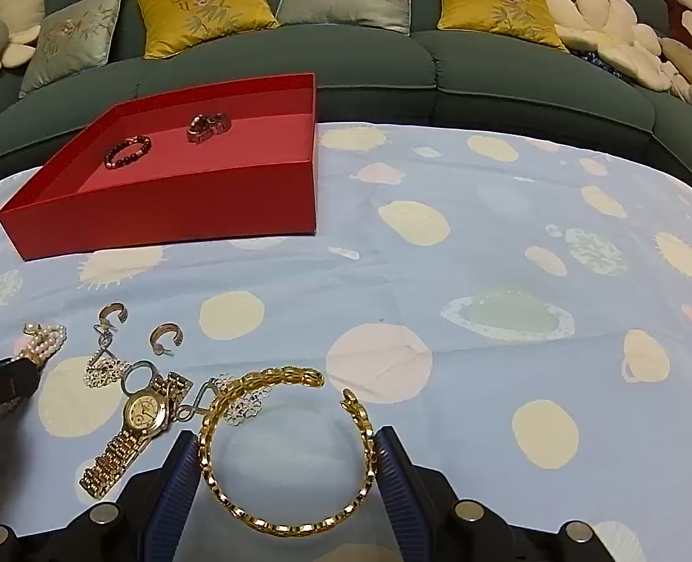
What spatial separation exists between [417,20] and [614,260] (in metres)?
1.172

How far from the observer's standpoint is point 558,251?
0.793ft

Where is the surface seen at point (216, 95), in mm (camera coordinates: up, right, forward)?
(214, -136, 392)

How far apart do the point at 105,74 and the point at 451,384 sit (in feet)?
3.961

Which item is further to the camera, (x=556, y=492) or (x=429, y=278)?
(x=429, y=278)

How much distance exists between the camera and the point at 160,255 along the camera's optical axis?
0.773 feet

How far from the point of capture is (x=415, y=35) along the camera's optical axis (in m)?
0.981

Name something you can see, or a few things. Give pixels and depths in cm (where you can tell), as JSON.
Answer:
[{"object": "green sofa", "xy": [507, 66], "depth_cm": 80.2}, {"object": "pearl bracelet", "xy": [48, 341]}, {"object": "gold bangle", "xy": [290, 513]}]

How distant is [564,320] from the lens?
0.645ft

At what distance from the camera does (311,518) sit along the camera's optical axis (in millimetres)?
124

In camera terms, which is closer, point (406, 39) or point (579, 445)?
point (579, 445)

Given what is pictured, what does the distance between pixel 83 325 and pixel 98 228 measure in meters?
0.075

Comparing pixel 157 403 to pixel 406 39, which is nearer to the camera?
pixel 157 403

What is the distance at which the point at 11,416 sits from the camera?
0.144 meters

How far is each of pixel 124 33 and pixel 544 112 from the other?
1.347 metres

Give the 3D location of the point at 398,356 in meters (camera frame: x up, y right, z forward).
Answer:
(-0.034, 0.025, 0.180)

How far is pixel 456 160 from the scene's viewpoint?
0.329 m

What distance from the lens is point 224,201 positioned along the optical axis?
0.738 feet
